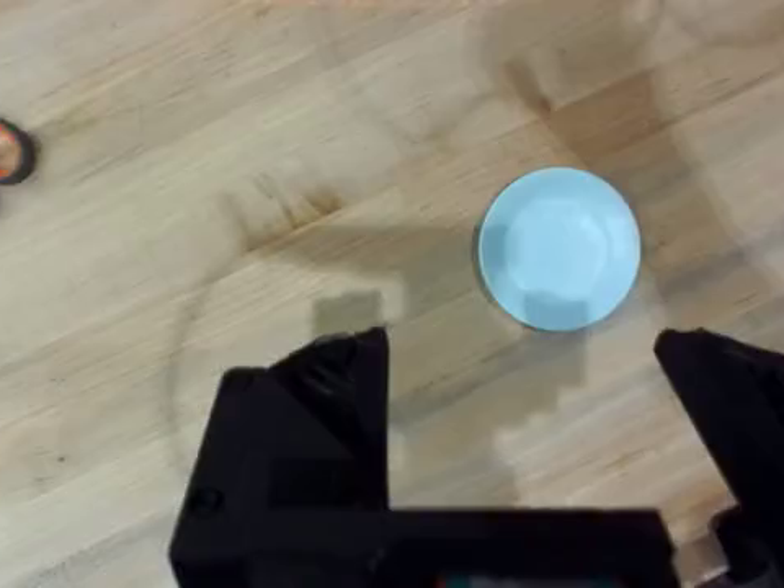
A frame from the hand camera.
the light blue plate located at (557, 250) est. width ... 12 cm
